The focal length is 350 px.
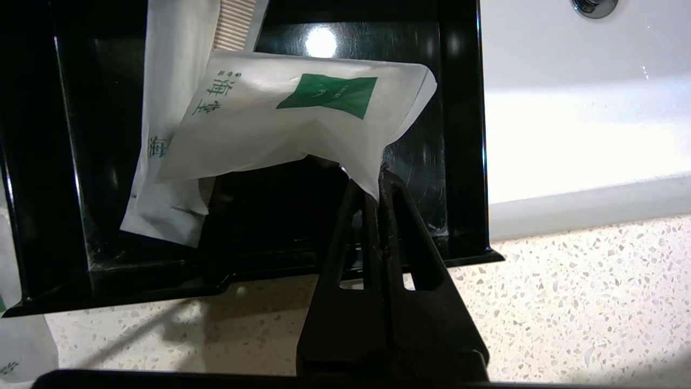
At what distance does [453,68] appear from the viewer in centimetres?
17.9

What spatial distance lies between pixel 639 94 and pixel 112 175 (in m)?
0.521

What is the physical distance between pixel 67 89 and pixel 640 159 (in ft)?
1.588

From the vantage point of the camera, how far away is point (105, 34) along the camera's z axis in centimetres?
17.6

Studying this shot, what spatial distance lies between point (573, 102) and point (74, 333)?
0.488 metres

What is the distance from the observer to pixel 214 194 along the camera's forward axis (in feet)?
0.614

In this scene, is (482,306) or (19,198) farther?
(482,306)

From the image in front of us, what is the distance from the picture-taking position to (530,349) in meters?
0.223

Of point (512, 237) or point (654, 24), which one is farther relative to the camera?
point (654, 24)

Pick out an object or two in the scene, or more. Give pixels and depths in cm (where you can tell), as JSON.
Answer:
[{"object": "squarish white sachet", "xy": [303, 119]}, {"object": "long thin sachet", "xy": [173, 108], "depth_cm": 16.2}, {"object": "speckled counter", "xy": [567, 297], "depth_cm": 22.5}]

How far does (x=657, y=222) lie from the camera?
0.764ft

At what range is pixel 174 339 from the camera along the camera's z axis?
0.198 meters

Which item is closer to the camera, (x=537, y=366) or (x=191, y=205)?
(x=191, y=205)

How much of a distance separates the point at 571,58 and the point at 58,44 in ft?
1.551

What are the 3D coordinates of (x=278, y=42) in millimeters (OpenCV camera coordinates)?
(-34, -81, 183)

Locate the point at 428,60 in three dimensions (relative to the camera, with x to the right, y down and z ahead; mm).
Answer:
(46, -75, 191)

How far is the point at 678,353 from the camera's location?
23.4 centimetres

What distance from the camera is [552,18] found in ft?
1.321
